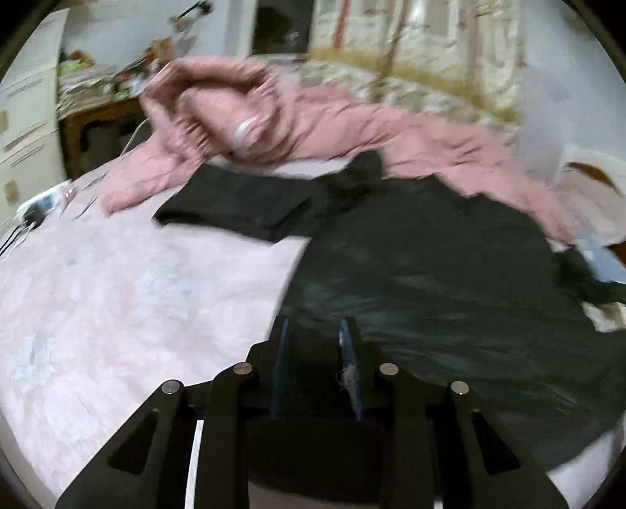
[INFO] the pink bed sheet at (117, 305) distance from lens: 167 mm
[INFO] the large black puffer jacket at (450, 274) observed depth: 241 mm
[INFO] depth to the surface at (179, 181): 365 mm
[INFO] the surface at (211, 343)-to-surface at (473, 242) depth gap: 144 mm
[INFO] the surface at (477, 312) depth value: 197 mm
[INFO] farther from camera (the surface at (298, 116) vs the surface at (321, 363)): The surface at (298, 116)
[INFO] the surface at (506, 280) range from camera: 247 mm
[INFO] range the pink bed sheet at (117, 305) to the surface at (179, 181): 275 mm
